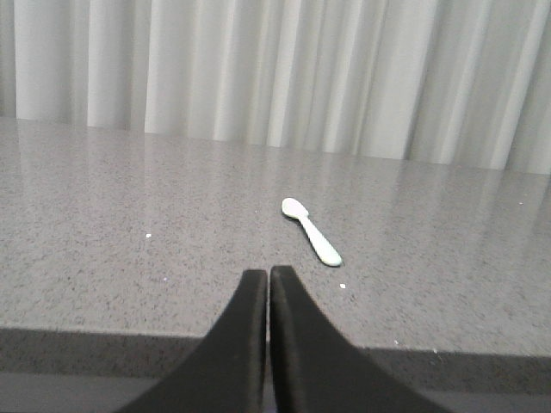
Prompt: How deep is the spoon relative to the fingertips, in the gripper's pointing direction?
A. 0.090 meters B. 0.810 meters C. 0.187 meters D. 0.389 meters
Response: D

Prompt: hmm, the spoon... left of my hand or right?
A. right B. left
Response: A

